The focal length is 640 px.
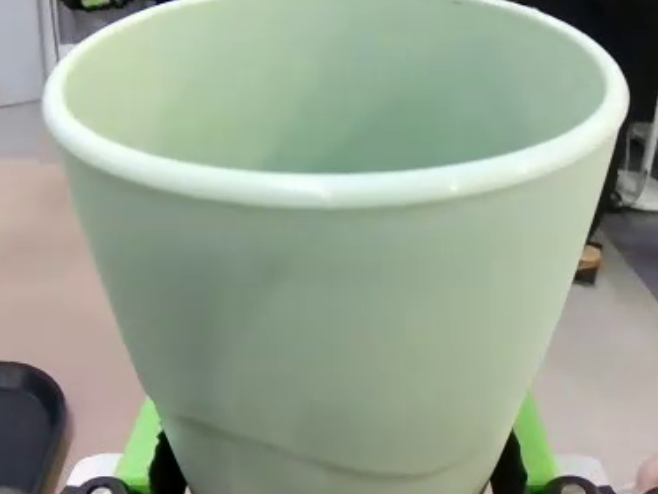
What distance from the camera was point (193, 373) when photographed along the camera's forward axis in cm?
7.5

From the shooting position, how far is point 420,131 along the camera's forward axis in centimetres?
11.8

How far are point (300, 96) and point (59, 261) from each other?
493 millimetres

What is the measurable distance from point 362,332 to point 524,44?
0.192 ft

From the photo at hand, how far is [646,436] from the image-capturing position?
4.759ft

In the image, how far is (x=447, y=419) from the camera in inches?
3.11

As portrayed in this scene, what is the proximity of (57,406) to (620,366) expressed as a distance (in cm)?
168.4

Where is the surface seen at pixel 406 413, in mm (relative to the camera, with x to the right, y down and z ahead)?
(9, 20, 75)

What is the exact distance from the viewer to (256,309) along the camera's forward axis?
0.06 meters

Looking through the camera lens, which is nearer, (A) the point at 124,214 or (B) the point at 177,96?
(A) the point at 124,214

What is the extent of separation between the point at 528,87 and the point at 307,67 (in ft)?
0.14

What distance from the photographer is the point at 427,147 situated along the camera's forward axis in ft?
0.39

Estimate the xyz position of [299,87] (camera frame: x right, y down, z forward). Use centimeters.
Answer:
(-0.6, -3.0, 11.7)

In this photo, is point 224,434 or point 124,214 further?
point 224,434

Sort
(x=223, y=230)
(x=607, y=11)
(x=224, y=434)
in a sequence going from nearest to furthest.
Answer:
(x=223, y=230), (x=224, y=434), (x=607, y=11)

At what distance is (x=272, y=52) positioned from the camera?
0.369ft

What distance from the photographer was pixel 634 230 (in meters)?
2.42

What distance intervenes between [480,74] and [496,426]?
0.06 m

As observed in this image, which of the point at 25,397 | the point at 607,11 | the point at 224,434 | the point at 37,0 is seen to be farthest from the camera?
the point at 37,0

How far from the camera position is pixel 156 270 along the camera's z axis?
0.214 feet

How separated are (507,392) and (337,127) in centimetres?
6.2

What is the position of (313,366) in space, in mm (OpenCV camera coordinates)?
(-2, 13, 68)

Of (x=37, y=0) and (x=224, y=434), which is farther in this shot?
(x=37, y=0)
